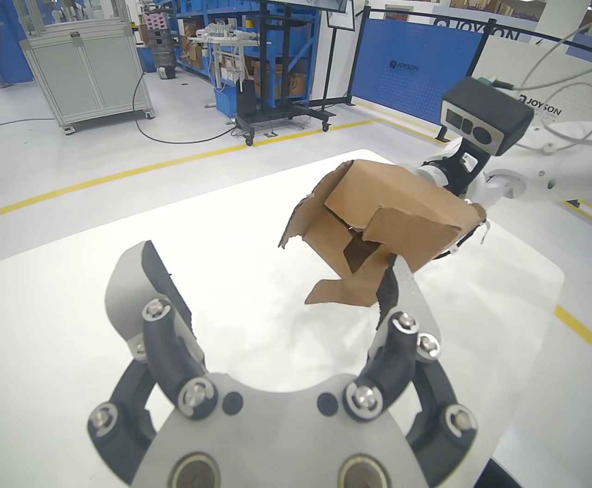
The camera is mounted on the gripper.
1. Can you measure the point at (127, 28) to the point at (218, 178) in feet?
6.3ft
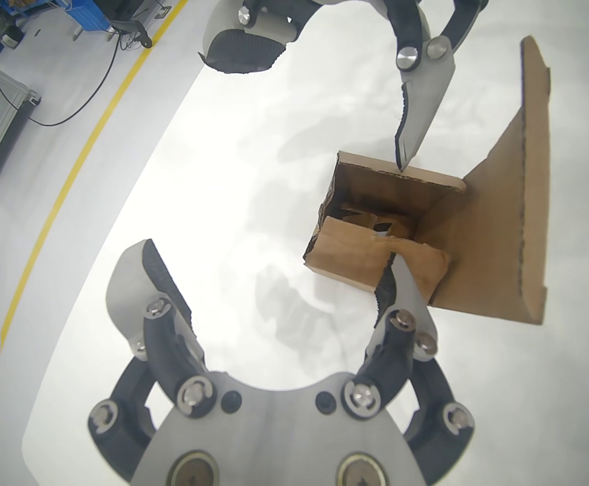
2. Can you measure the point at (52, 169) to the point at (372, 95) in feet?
7.3ft
